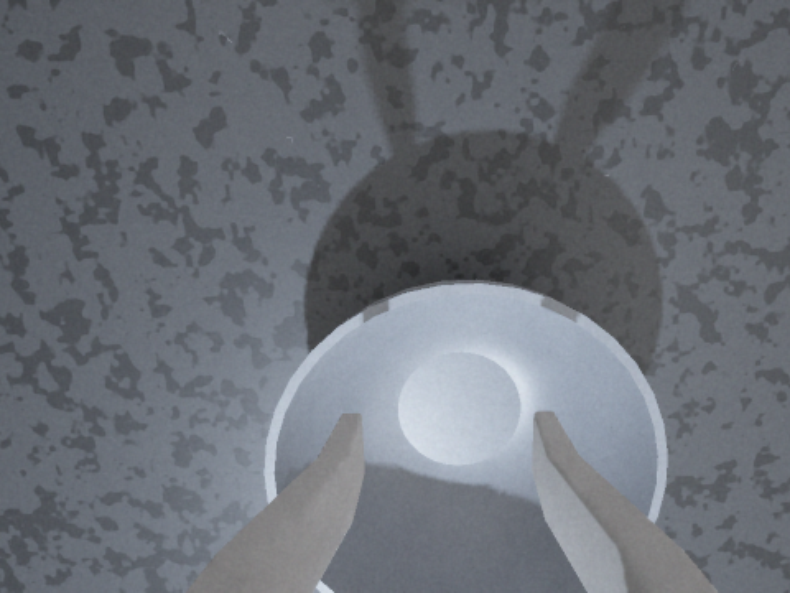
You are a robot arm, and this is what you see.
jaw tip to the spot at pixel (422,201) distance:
10 cm
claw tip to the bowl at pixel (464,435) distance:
8 cm
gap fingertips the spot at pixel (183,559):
16 cm
